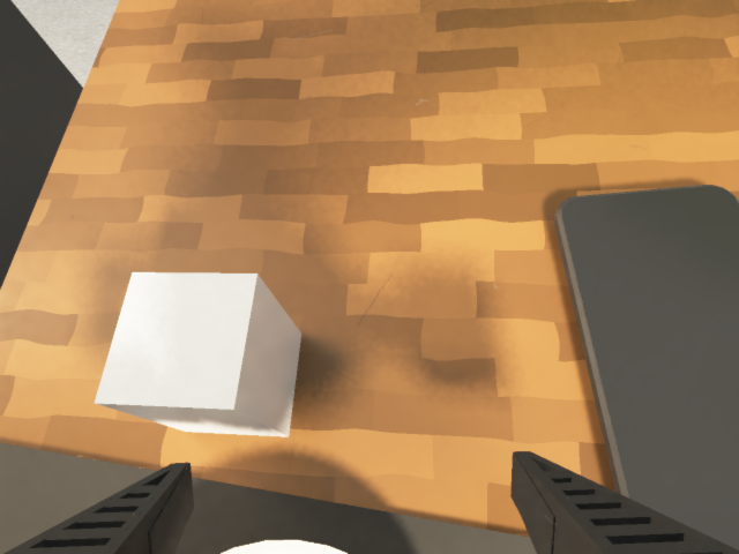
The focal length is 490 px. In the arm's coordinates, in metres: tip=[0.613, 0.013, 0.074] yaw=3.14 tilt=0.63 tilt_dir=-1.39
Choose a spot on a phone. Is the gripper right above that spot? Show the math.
Phone: pixel (662, 343)
Spot straight below the gripper: (372, 486)
Offset right in the image ≈ 0.115 m
Offset up in the image ≈ 0.045 m
Image right, in the arm's axes = (cos(yaw), sin(yaw)) = (cos(3.14), sin(3.14)) = (-1.000, 0.002)
Image up, in the arm's axes = (-sin(yaw), cos(yaw)) = (-0.002, -1.000)
Move = offset right × image right + offset up × image up = 0.115 × (-1.000, 0.002) + 0.045 × (-0.002, -1.000) = (-0.115, -0.045) m
Goal = tip + move = (0.613, 0.013) + (-0.115, -0.045) = (0.498, -0.032) m
Length of the move = √((-0.115)² + (-0.045)²) = 0.123 m
Lined up (within 0.02 m)? 0.123 ≥ 0.02, so no
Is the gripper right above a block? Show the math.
Block: pixel (203, 354)
Spot straight below the gripper: (372, 486)
Offset right in the image ≈ -0.044 m
Offset up in the image ≈ 0.037 m
Image right, in the arm's axes = (cos(yaw), sin(yaw)) = (cos(3.14), sin(3.14)) = (-1.000, 0.002)
Image up, in the arm's axes = (-sin(yaw), cos(yaw)) = (-0.002, -1.000)
Move = offset right × image right + offset up × image up = -0.044 × (-1.000, 0.002) + 0.037 × (-0.002, -1.000) = (0.044, -0.037) m
Goal = tip + move = (0.613, 0.013) + (0.044, -0.037) = (0.657, -0.024) m
Length of the move = √(0.044² + (-0.037)²) = 0.057 m
Lined up (within 0.02 m)? 0.057 ≥ 0.02, so no
